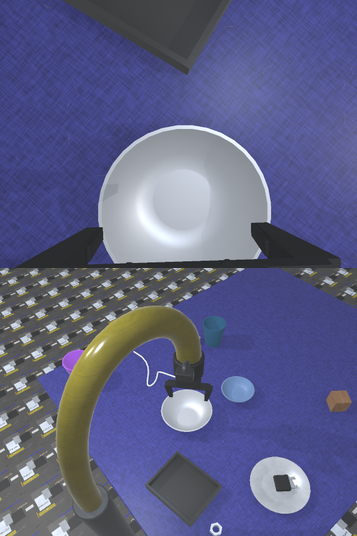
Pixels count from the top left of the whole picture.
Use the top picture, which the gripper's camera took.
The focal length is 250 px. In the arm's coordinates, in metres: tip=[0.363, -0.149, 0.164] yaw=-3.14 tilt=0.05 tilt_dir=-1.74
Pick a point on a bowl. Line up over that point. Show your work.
Bowl: pixel (183, 198)
Spot straight below the gripper: (175, 189)
Error right in the picture ≈ 0.008 m
Error up in the picture ≈ -0.009 m
Picture right, in the arm's axes = (cos(yaw), sin(yaw)) = (cos(-3.14), sin(-3.14)) = (-1.000, -0.002)
Picture up, in the arm's axes = (-sin(yaw), cos(yaw)) = (0.002, -1.000)
Move = error right * picture right + error up * picture up = 0.008 * (-1.000, -0.002) + (-0.009) * (0.002, -1.000) = (-0.008, 0.009) m
Target = tip + move = (0.363, -0.149) + (-0.008, 0.009) = (0.355, -0.140) m
Length of the move = sqrt((-0.008)^2 + 0.009^2) = 0.012 m
Already lined up (within 0.02 m)? 0.012 < 0.02, so yes
